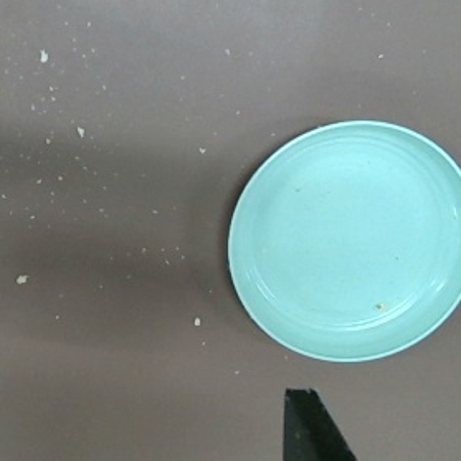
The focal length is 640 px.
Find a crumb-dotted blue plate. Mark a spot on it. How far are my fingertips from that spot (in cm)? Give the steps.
Where the fingertips would meet: pixel (97, 403), depth ≈ 16.4 cm
Crumb-dotted blue plate: pixel (354, 243), depth ≈ 52.4 cm
Ahead = object depth - fingertip depth = 52.4 - 16.4 = 36.0 cm
Right of the fingertips ≈ 18.8 cm
Down from the fingertips ≈ 0.6 cm
Total distance = √(ahead² + right² + down²) = √(36.0² + 18.8² + 0.6²) = 40.6 cm
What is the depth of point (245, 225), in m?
0.516
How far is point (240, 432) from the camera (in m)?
0.562
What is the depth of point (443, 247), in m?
0.519
